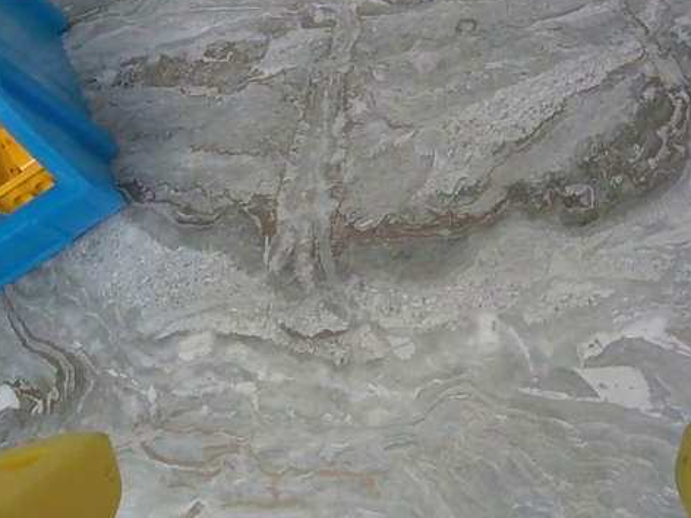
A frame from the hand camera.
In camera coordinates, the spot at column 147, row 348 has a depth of 35.7 centimeters.
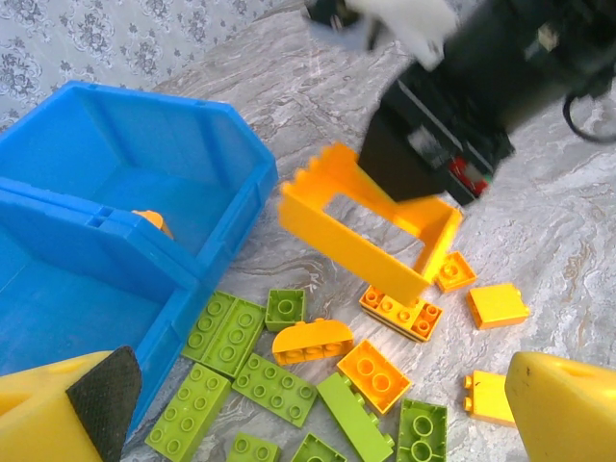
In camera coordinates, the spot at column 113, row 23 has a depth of 53.0 centimeters.
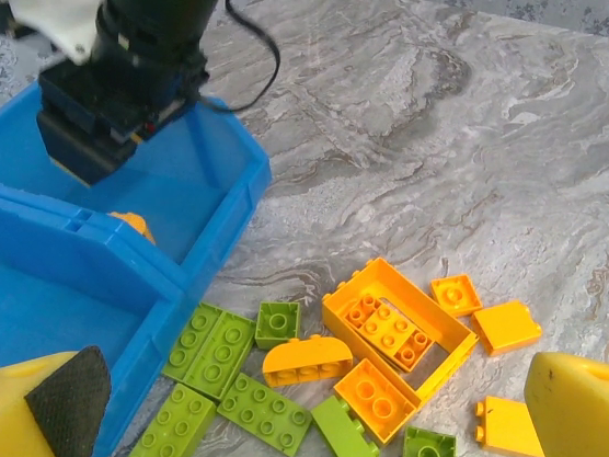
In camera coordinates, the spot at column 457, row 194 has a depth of 42.7 centimeters.
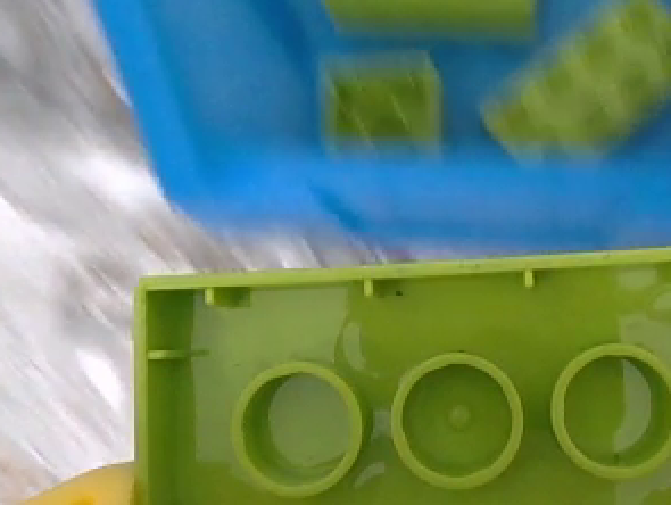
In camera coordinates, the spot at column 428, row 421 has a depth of 8.8 centimeters.
